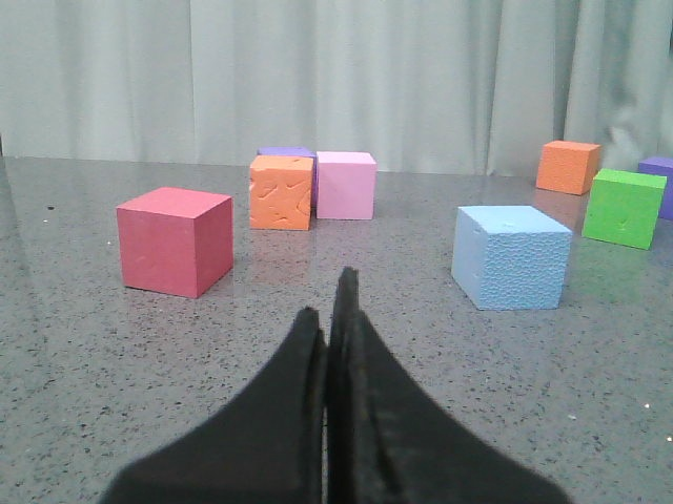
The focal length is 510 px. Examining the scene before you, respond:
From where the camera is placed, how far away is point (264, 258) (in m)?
0.44

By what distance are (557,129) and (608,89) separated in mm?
93

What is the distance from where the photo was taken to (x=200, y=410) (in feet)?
0.84

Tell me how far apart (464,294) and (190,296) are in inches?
7.88

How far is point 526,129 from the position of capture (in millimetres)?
763

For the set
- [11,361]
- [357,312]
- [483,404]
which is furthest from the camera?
[11,361]

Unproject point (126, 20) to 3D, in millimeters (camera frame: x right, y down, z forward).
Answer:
(-296, -293, 731)

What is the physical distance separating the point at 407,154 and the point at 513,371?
20.54 inches

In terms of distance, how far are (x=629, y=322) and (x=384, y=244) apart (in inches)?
8.22

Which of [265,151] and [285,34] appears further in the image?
[285,34]

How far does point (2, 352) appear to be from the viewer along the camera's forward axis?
29.6cm

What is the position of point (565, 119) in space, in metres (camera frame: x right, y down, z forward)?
(0.336, -0.162, 0.766)

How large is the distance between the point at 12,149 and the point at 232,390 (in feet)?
2.33

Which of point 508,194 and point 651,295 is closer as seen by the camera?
point 651,295

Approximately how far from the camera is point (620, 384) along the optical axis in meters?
0.29

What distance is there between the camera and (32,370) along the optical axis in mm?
281

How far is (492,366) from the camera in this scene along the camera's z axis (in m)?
0.30

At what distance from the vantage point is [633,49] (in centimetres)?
73.8

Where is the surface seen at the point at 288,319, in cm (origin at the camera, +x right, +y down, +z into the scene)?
(-3.2, 6.0, 34.2)

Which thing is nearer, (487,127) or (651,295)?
(651,295)

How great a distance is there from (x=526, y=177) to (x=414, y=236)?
1.142ft

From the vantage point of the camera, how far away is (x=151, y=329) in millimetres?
326

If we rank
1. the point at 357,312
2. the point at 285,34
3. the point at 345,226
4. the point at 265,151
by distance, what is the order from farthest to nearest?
the point at 285,34 > the point at 265,151 > the point at 345,226 > the point at 357,312
